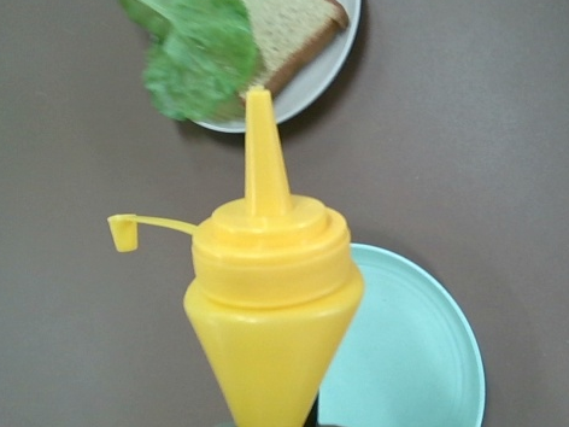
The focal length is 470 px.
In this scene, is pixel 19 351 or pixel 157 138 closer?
pixel 157 138

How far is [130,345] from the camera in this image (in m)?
0.46

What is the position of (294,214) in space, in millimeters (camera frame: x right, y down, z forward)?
(3, 0, 109)

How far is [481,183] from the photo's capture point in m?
0.34

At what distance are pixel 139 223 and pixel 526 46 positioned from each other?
37.0cm

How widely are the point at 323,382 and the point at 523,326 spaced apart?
0.16 meters

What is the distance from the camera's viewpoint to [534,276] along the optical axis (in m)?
0.31

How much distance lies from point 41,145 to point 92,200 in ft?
0.33

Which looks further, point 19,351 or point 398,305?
point 19,351

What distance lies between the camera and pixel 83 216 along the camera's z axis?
0.50 m

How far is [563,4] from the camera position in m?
0.33

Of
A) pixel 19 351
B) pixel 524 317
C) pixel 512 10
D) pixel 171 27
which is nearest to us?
pixel 524 317

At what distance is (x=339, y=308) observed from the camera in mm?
103

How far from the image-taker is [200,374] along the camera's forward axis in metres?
0.42

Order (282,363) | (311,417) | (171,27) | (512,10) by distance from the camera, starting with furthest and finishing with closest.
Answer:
(171,27) → (512,10) → (311,417) → (282,363)

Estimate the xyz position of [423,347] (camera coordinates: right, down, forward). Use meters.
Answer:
(0.102, 0.099, 0.330)

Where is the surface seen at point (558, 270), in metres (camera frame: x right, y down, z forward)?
(0.190, 0.040, 0.306)

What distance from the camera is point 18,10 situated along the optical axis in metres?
0.58

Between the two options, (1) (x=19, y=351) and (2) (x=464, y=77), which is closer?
(2) (x=464, y=77)

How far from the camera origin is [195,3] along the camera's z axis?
0.41 m

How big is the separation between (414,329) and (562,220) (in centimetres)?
13.0

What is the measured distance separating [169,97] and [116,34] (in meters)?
0.14

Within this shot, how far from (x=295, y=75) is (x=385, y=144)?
0.10 meters
